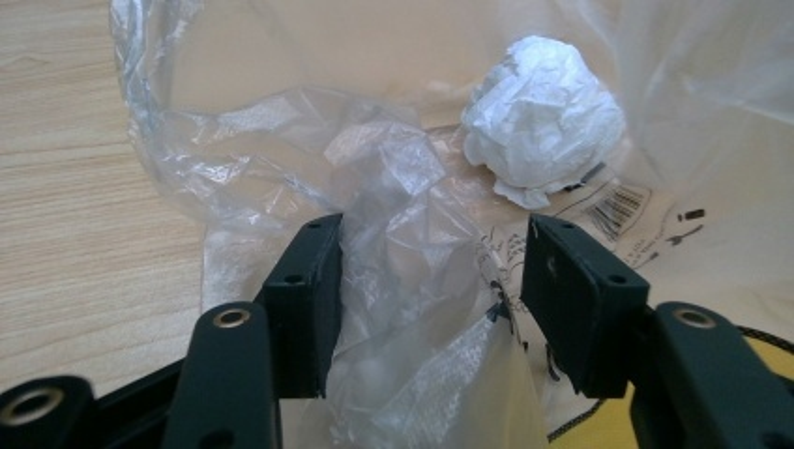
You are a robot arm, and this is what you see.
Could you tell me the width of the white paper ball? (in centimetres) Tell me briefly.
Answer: 4.7 cm or so.
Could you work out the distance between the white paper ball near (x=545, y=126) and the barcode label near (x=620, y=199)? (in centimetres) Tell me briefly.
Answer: It comes to 5.6 cm.
